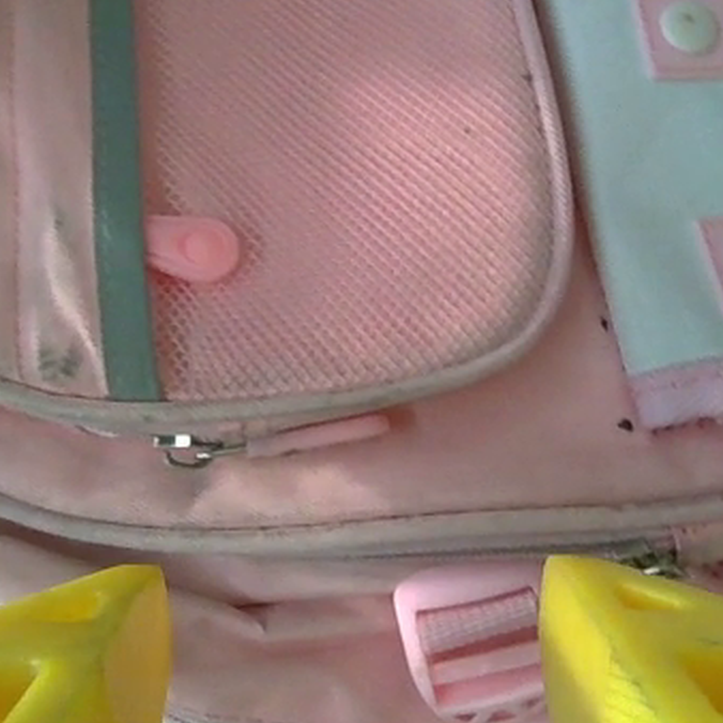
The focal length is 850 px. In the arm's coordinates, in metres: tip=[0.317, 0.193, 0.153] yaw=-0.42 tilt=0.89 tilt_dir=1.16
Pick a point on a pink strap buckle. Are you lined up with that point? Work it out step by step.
Pink strap buckle: at (467, 617)
Spot straight below the gripper: (358, 640)
Gap right in the picture: about 0.023 m
Gap up in the picture: about 0.004 m
Picture right, in the arm's axes = (cos(yaw), sin(yaw)) = (cos(-0.42), sin(-0.42)) = (0.913, -0.408)
Picture up, in the arm's axes = (-sin(yaw), cos(yaw)) = (0.408, 0.913)
Move = gap right * picture right + gap up * picture up = 0.023 * (0.913, -0.408) + 0.004 * (0.408, 0.913) = (0.023, -0.006) m
Target = tip + move = (0.317, 0.193) + (0.023, -0.006) = (0.340, 0.187) m
Length of the move = sqrt(0.023^2 + (-0.006)^2) = 0.024 m
Lined up (within 0.02 m)? 0.024 >= 0.02, so no
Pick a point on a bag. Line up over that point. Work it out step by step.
Bag: at (125, 210)
Spot straight below the gripper: (358, 640)
Gap right in the picture: about -0.044 m
Gap up in the picture: about 0.079 m
Picture right, in the arm's axes = (cos(yaw), sin(yaw)) = (cos(-0.42), sin(-0.42)) = (0.913, -0.408)
Picture up, in the arm's axes = (-sin(yaw), cos(yaw)) = (0.408, 0.913)
Move = gap right * picture right + gap up * picture up = -0.044 * (0.913, -0.408) + 0.079 * (0.408, 0.913) = (-0.008, 0.090) m
Target = tip + move = (0.317, 0.193) + (-0.008, 0.090) = (0.309, 0.283) m
Length of the move = sqrt((-0.008)^2 + 0.090^2) = 0.090 m
Lined up before moving (within 0.02 m)? 0.090 >= 0.02, so no
